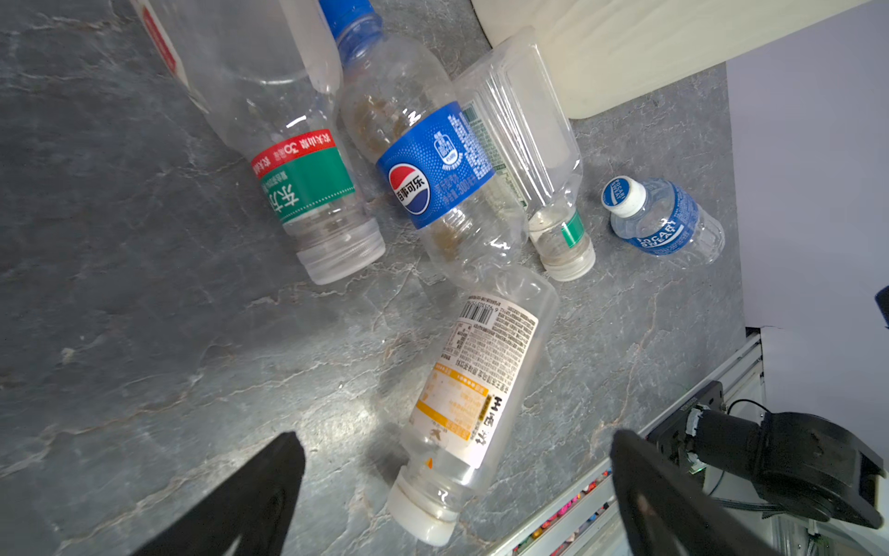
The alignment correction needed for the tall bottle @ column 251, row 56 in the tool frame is 2.8 inches left and 4.1 inches up.
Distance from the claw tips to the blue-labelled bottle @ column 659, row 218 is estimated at 11.2 inches.
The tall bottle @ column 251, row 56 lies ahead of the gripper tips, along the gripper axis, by 3.0 inches.
